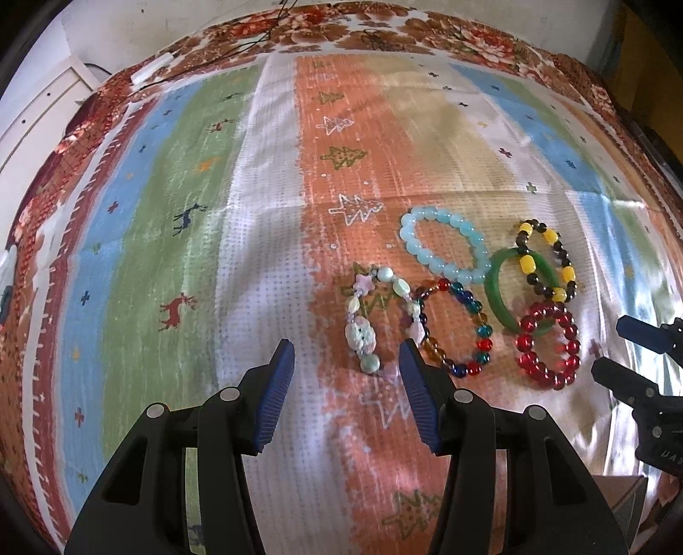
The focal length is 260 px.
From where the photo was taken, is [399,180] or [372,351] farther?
[399,180]

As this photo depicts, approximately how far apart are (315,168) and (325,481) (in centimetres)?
23.7

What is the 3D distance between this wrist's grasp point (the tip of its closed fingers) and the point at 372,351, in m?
0.03

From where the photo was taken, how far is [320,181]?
21.1cm

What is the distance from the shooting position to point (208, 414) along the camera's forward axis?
0.06 metres

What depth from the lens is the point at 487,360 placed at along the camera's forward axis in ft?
0.48

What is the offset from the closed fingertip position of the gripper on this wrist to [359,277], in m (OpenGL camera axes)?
(0.009, 0.038, -0.038)

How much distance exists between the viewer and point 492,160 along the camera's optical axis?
9.00 inches

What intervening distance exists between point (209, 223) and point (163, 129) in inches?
9.93

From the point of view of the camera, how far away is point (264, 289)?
0.544 ft

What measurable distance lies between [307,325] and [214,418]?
97mm

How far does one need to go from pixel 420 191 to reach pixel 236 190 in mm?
159

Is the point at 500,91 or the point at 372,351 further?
the point at 500,91

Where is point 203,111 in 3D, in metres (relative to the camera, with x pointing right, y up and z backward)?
(-0.207, 0.247, -0.279)

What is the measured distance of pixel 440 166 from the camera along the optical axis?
0.723 feet

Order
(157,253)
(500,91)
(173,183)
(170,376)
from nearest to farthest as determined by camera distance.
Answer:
(170,376), (157,253), (173,183), (500,91)

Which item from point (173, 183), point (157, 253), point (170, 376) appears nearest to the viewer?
point (170, 376)

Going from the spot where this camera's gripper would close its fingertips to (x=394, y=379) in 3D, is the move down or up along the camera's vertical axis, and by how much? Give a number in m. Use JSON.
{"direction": "down", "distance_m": 0.022}

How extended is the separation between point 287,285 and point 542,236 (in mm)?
224

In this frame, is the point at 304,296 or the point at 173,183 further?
the point at 173,183

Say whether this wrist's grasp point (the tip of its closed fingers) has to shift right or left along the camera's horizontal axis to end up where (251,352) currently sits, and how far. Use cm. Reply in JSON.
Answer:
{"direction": "left", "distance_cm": 5.7}

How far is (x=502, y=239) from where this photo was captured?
18.7 centimetres

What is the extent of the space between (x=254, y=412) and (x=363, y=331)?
9.1cm

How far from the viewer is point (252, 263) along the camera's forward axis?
6.84 inches

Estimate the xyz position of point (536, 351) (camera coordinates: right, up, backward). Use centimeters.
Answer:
(13.9, -5.0, -15.0)

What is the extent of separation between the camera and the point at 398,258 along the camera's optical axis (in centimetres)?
17.9

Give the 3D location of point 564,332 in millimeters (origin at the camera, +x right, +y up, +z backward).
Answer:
(173, -40, -152)
